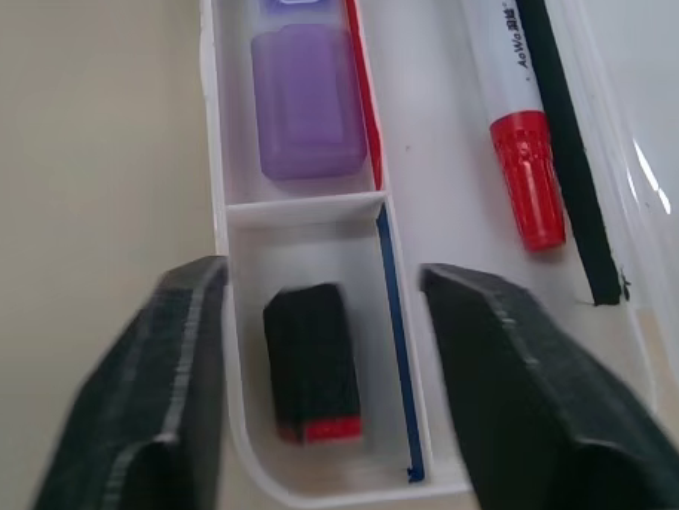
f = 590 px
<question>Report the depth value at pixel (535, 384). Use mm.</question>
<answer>That's 69 millimeters.</answer>
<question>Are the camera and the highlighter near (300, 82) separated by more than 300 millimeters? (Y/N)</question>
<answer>N.</answer>
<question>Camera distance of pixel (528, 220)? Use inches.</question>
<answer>5.5 inches from the camera.</answer>
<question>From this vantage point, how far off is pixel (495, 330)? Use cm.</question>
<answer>Maybe 7.7 centimeters.</answer>
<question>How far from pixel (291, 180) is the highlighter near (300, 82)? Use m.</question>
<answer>Estimated: 0.023 meters.</answer>
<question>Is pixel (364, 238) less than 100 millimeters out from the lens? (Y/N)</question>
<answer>N.</answer>
